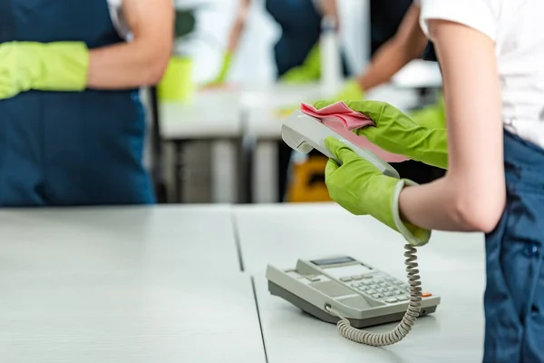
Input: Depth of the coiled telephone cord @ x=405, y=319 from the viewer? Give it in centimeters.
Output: Close to 188 cm.
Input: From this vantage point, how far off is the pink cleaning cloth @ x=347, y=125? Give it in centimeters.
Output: About 190 cm.
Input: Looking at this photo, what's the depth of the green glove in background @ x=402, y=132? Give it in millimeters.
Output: Approximately 1892 mm.
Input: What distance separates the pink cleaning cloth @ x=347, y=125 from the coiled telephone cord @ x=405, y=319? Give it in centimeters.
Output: Just about 32 cm.
